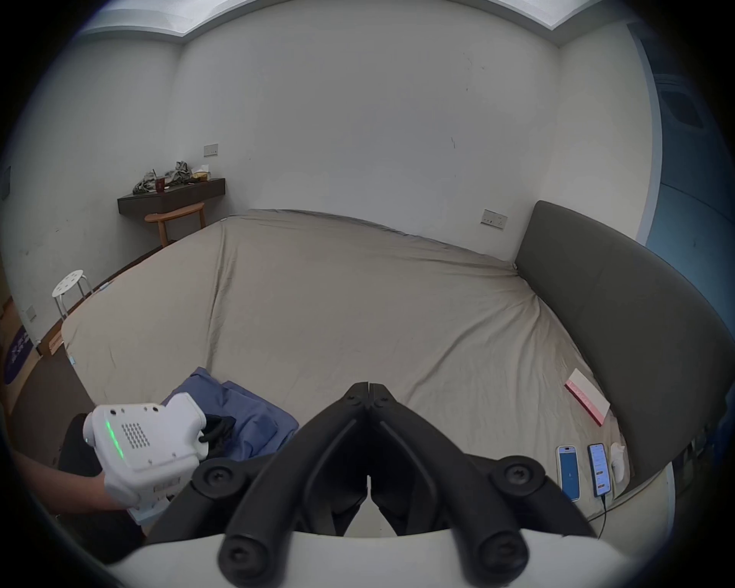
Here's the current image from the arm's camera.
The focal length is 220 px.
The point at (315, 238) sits 1062mm from the camera.
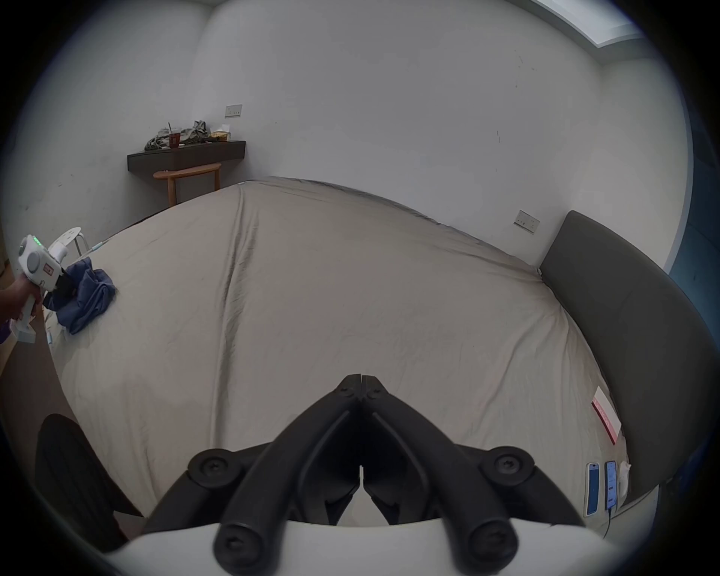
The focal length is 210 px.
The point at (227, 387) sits 249mm from the camera.
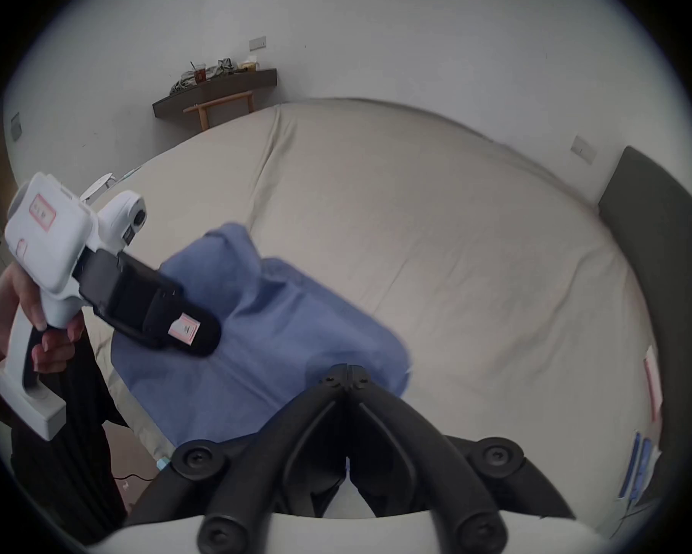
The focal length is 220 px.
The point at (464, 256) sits 264mm from the camera.
